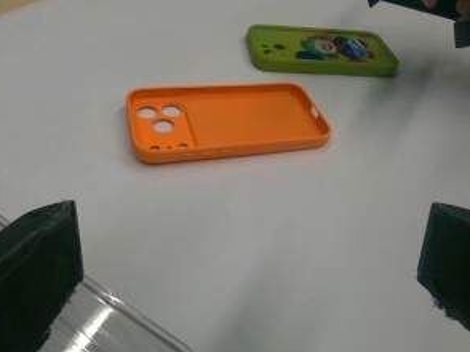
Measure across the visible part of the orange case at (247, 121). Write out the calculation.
Real size ≈ 15.4 cm
Opposite edges: (131, 126), (324, 118)
Size in the image = √((324 - 131)² + (126 - 118)²) = 193 px
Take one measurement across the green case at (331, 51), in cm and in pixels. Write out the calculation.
Real size ≈ 15.5 cm
Opposite edges: (248, 47), (391, 54)
Size in the image = √((391 - 248)² + (54 - 47)²) = 143 px
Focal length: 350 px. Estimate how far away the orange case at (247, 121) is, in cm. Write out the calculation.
Depth = focal length × real size / size in the image = 350 × 15.4 / 193 = 27.9 cm
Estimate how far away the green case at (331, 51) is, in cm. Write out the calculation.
Depth = focal length × real size / size in the image = 350 × 15.5 / 143 = 37.9 cm
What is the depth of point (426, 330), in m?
0.186
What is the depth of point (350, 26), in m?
0.423
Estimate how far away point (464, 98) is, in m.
0.344
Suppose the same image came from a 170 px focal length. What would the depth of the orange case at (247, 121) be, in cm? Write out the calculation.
Depth = focal length × real size / size in the image = 170 × 15.4 / 193 = 13.6 cm
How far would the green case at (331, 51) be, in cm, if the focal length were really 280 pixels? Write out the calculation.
Depth = focal length × real size / size in the image = 280 × 15.5 / 143 = 30.3 cm
